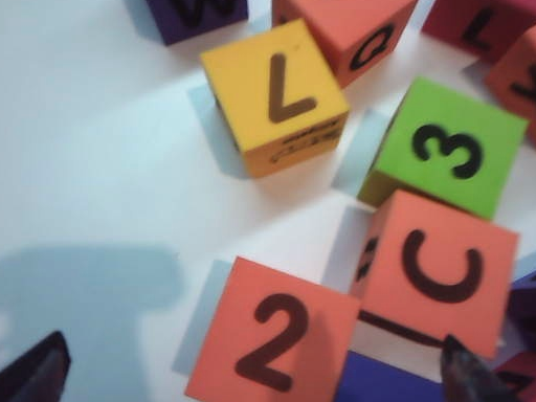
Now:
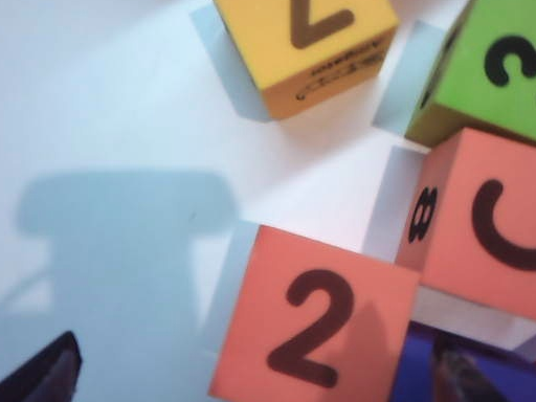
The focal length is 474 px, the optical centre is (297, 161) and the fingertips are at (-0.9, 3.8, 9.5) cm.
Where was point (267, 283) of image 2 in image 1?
[239, 304]
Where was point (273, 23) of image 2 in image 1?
[256, 103]
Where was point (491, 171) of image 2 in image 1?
[416, 223]
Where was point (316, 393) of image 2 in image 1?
[274, 395]
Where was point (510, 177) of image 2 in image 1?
[430, 229]
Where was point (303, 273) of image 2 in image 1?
[269, 296]
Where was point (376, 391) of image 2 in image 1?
[324, 395]
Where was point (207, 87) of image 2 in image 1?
[197, 149]
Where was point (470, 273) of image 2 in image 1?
[399, 302]
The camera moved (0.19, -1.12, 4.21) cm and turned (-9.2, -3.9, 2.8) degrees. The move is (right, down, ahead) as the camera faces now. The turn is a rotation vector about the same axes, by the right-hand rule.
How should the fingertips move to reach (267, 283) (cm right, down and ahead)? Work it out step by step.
Match in image 1: (239, 304)
Lens distortion: small
Corrected for the turn = (239, 304) rotated by (9.2, 3.9, -2.8) degrees = (278, 225)
Shift in y = 225 - 283 = -58 px
Pixels from centre = 225 - 161 = 64 px
Depth = (focal length * move down - pixels from centre * move ahead) / shift = (474 * (-1.12) - 64 * 4.21) / (-58) = (-530.88 - 269.44) / (-58) = -800.32 / (-58) = 13.8 cm
Right of the camera = (x - centre x) * depth / focal length = (267 - 297) * 13.8 / 474 = -0.9 cm
Down from the camera = (y - centre y) * depth / focal length = (283 - 161) * 13.8 / 474 = 3.6 cm
Offset = (right, down, depth) - fingertips = (-0.9, 3.6, 13.8) - (-0.9, 3.8, 9.5) = (0.0, -0.2, 4.3) cm
Between the fingers? no
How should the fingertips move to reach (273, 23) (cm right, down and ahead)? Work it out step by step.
Match in image 1: (256, 103)
Lens distortion: small
Corrected for the turn = (256, 103) rotated by (9.2, 3.9, -2.8) degrees = (283, 25)
Shift in x = 283 - 273 = 10 px
Pixels from centre = 283 - 297 = -14 px
Depth = (focal length * move right - pixels from centre * move ahead) / shift = (474 * 0.19 - (-14) * 4.21) / 10 = (90.06 - (-58.94)) / 10 = 149 / 10 = 14.9 cm
Right of the camera = (x - centre x) * depth / focal length = (273 - 297) * 14.9 / 474 = -0.8 cm
Down from the camera = (y - centre y) * depth / focal length = (23 - 161) * 14.9 / 474 = -4.3 cm
Offset = (right, down, depth) - fingertips = (-0.8, -4.3, 14.9) - (-0.9, 3.8, 9.5) = (0.1, -8.1, 5.4) cm
Between the fingers? no
